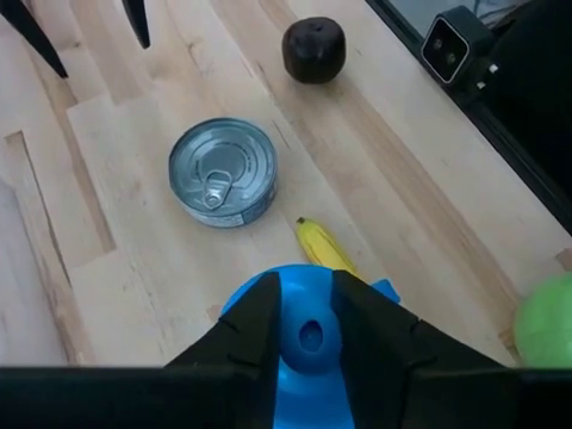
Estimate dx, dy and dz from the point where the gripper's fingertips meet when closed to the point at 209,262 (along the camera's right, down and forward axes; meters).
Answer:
(-0.067, 0.018, 0.191)

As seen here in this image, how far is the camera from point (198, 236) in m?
0.309

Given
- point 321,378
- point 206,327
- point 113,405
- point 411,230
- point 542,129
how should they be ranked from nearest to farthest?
point 113,405, point 321,378, point 206,327, point 411,230, point 542,129

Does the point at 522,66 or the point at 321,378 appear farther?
the point at 522,66

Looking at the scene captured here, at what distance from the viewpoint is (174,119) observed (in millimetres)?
351

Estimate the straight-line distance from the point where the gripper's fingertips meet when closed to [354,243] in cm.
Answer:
20.0

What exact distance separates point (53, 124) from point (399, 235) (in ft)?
1.072

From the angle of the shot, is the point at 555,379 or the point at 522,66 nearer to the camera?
the point at 555,379

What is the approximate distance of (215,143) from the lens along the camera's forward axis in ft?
1.007

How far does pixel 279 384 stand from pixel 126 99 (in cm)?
34.0

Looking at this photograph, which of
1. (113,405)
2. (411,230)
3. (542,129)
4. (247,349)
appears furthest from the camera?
(542,129)

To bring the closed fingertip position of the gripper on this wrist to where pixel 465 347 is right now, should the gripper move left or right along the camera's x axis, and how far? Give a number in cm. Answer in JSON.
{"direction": "right", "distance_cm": 2.4}

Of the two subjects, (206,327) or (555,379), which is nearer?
(555,379)

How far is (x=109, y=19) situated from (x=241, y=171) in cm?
25.2

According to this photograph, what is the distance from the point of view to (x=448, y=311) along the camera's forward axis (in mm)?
284

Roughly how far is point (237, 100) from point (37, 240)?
0.689 feet

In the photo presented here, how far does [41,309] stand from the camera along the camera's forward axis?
11.40 inches

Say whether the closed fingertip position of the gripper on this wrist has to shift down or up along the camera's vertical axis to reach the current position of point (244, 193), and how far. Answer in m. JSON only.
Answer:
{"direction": "up", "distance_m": 0.036}

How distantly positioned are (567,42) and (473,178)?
1.216 feet

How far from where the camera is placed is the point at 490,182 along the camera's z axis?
1.051ft

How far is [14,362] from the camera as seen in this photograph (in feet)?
0.904

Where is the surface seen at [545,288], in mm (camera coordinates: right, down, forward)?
(161, 46, 243)

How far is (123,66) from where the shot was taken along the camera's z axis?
376mm

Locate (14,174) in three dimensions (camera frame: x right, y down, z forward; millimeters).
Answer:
(-242, -36, 334)

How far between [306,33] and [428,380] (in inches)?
12.58

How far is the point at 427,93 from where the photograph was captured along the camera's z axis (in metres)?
0.354

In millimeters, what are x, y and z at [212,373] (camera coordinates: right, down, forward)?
(-7, 15, 35)
